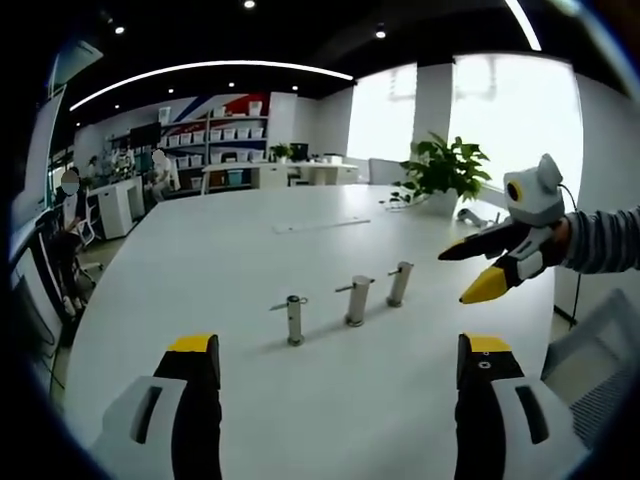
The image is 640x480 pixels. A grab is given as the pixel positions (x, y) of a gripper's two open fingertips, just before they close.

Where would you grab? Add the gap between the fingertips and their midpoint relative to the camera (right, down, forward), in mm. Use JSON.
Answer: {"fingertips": [[320, 304], [383, 298]], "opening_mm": 79, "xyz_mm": [24, 67, 244]}

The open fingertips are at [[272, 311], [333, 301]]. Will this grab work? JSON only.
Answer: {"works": false, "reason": "slips"}

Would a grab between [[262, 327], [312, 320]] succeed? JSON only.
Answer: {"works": true}

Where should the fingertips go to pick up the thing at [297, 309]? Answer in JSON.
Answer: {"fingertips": [[255, 327], [318, 317]]}

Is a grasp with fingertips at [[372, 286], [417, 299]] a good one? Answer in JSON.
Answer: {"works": false, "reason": "misses"}

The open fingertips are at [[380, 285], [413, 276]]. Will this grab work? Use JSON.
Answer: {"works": true}

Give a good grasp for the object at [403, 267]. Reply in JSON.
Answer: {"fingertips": [[382, 284], [416, 280]]}

